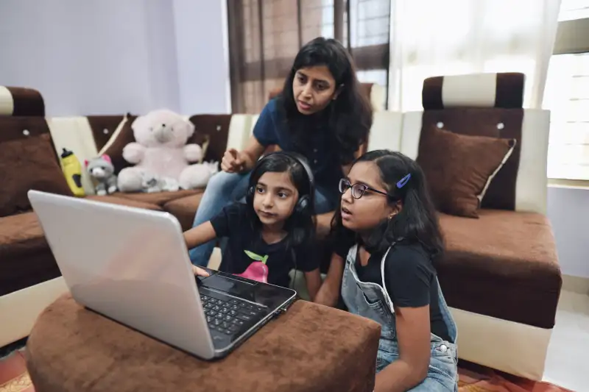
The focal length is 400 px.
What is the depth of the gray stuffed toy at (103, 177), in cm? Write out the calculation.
Edge pixels: (96, 156), (108, 194)
Actual span ≈ 20.4 cm
Span in the image = √((108 − 96)² + (194 − 156)²) = 40 px
Distance = focal length × actual span / span in the image = 400 × 20.4 / 40 = 204.0 cm
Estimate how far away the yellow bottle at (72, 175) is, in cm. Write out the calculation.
Edge pixels: (66, 149), (78, 196)
Actual span ≈ 24.6 cm
Span in the image = √((78 − 66)² + (196 − 149)²) = 49 px
Distance = focal length × actual span / span in the image = 400 × 24.6 / 49 = 200.8 cm
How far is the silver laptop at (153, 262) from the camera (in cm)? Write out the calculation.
Edge pixels: (28, 192), (286, 308)
Actual span ≈ 37.4 cm
Span in the image = √((286 − 28)² + (308 − 192)²) = 283 px
Distance = focal length × actual span / span in the image = 400 × 37.4 / 283 = 52.9 cm
